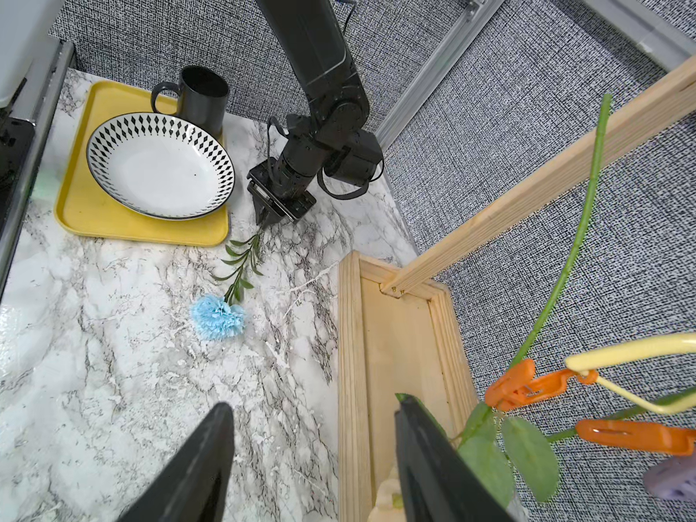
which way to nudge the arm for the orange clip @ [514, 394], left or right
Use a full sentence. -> Compared with the jaws, the orange clip @ [514, 394] is off to the right.
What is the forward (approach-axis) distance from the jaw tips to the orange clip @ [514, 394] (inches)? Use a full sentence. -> The gripper's remaining advance to be level with the orange clip @ [514, 394] is 3.6 in.
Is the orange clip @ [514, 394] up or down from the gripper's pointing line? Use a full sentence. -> In the end effector's frame, the vertical direction toward the orange clip @ [514, 394] is down.
